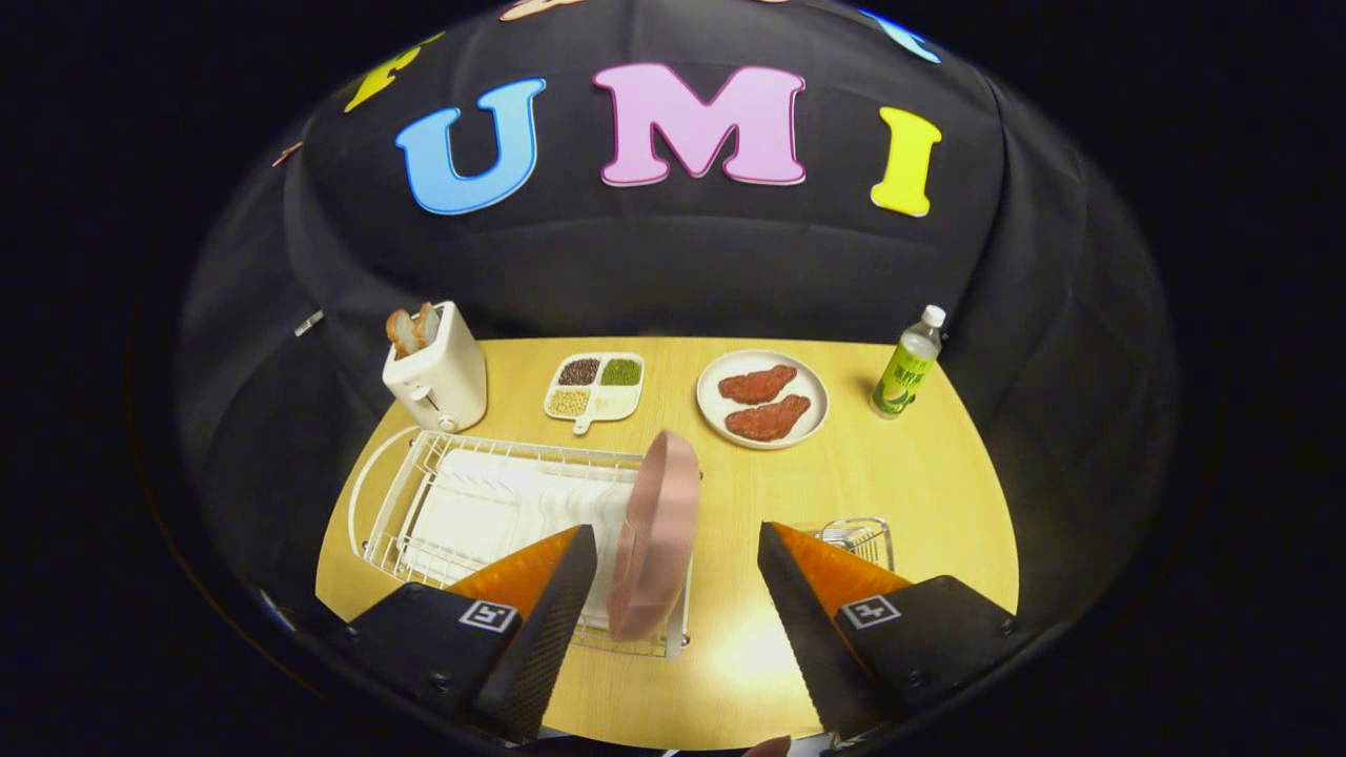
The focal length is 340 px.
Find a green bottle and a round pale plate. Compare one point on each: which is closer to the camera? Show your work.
Green bottle: pixel (918, 345), depth: about 39.5 cm
Round pale plate: pixel (745, 361), depth: about 58.5 cm
Comparison: 39.5 < 58.5
Answer: green bottle
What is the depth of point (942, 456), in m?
0.425
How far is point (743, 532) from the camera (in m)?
0.373
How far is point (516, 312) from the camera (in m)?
0.687
